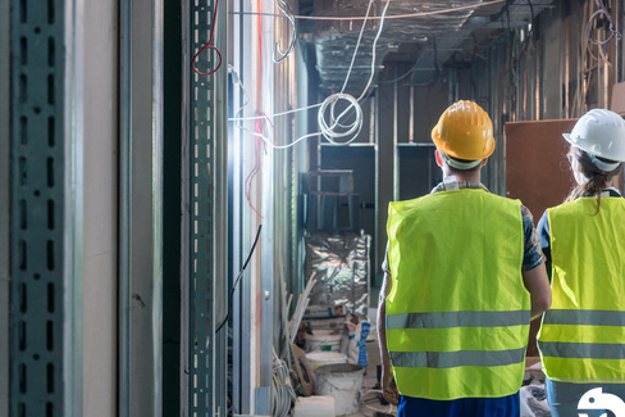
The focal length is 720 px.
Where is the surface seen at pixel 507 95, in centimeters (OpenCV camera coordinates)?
(230, -132, 835)

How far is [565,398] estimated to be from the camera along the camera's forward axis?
2.13 metres

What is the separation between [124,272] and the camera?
134 cm

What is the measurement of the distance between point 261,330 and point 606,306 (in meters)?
2.23

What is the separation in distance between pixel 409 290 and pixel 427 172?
30.9 feet

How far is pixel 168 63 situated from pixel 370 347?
5.07 metres

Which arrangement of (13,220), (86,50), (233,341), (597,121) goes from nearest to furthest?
(13,220) < (86,50) < (597,121) < (233,341)

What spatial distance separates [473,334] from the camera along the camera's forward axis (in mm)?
1940

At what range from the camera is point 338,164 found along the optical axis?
448 inches

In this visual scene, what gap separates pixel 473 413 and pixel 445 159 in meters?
0.74

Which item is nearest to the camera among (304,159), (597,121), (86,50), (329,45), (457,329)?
(86,50)

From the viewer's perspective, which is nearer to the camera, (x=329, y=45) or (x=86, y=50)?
(x=86, y=50)

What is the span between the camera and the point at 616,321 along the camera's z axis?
210 centimetres

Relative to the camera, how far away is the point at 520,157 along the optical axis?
4.34 meters

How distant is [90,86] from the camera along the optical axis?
47.1 inches

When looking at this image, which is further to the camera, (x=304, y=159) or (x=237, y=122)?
(x=304, y=159)

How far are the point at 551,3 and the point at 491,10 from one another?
74 cm

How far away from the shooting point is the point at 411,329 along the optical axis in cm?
196

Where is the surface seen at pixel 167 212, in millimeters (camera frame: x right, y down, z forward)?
(-414, 12, 2074)

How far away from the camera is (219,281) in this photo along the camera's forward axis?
217 centimetres

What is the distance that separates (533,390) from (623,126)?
1.39m

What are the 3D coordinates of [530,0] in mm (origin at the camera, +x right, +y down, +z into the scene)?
(1941, -1843, 6321)

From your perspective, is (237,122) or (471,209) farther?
(237,122)
